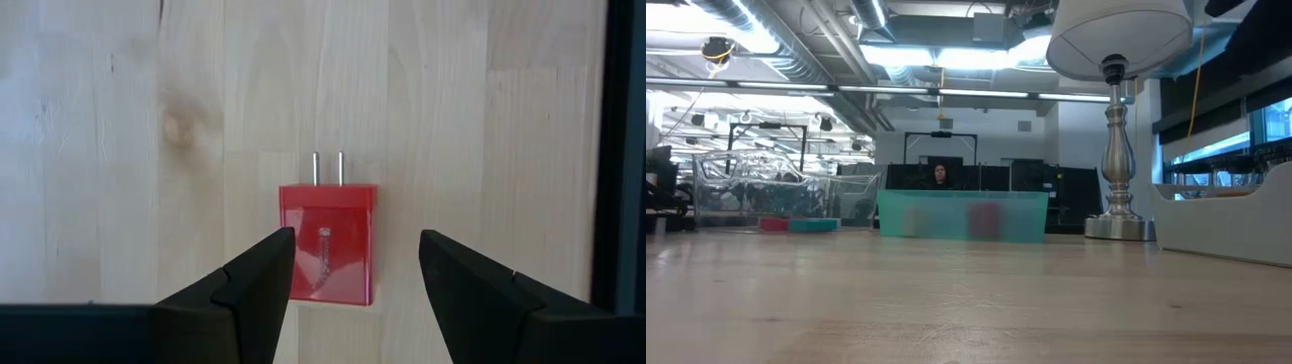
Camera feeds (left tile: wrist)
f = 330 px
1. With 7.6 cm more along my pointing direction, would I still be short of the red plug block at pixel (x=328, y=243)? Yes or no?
No.
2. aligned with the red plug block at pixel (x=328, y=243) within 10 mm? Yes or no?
No.
